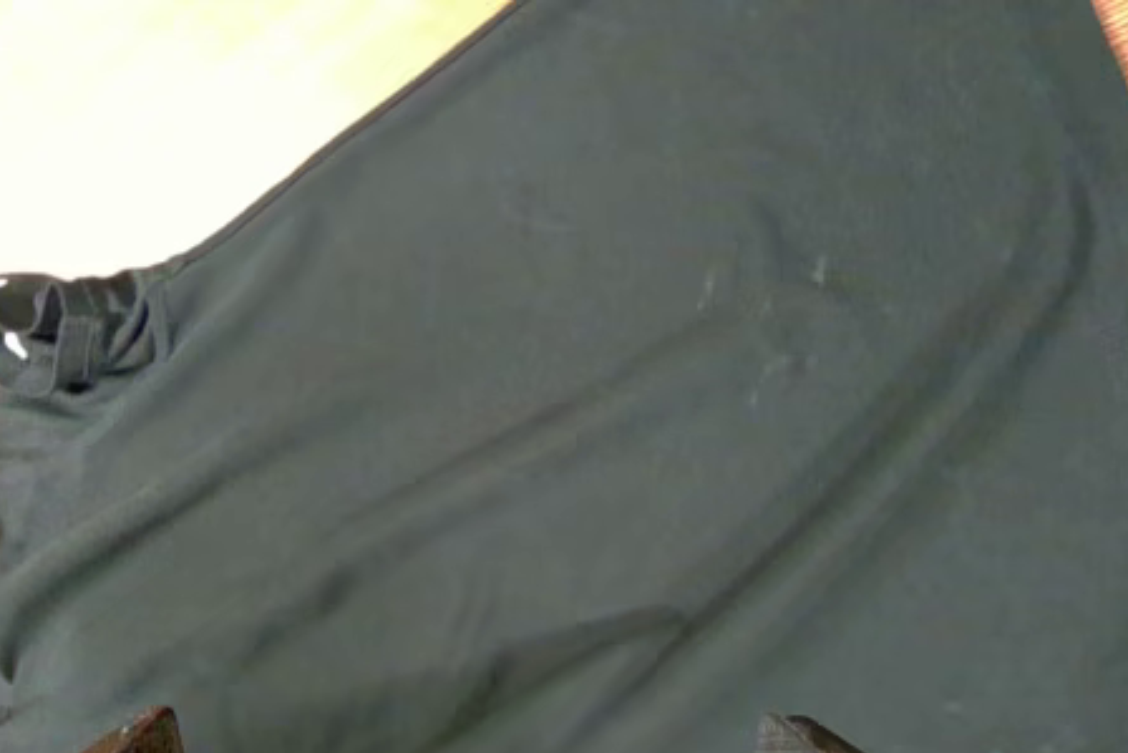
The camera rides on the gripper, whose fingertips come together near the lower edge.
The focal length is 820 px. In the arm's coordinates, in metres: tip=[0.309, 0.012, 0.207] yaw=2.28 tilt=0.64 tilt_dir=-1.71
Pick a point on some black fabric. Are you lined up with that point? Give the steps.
Black fabric: pixel (643, 426)
Going straight down, the gripper lands at: (757, 570)
Error right in the image ≈ -0.042 m
Error up in the image ≈ 0.053 m
Image right, in the arm's axes = (cos(yaw), sin(yaw)) = (cos(2.28), sin(2.28)) = (-0.651, 0.759)
Image up, in the arm's axes = (-sin(yaw), cos(yaw)) = (-0.759, -0.651)
Move = error right * image right + error up * image up = -0.042 * (-0.651, 0.759) + 0.053 * (-0.759, -0.651) = (-0.013, -0.066) m
Goal = tip + move = (0.309, 0.012) + (-0.013, -0.066) = (0.296, -0.054) m
Distance to move = sqrt((-0.013)^2 + (-0.066)^2) = 0.067 m
Lined up (within 0.02 m)? 0.067 >= 0.02, so no
